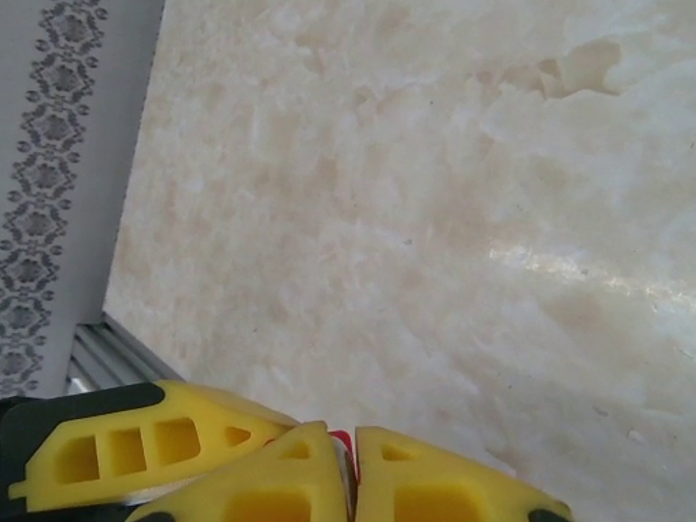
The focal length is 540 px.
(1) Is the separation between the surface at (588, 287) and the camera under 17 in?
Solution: Yep
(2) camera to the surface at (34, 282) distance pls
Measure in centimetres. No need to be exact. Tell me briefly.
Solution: Measured from the camera, the surface at (34, 282) is 66 cm away.
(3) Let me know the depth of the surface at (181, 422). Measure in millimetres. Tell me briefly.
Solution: The surface at (181, 422) lies at roughly 136 mm from the camera.
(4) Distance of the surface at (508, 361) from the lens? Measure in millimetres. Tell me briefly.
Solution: Relative to the camera, the surface at (508, 361) sits at a depth of 270 mm.
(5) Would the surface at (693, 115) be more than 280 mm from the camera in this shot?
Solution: Nope
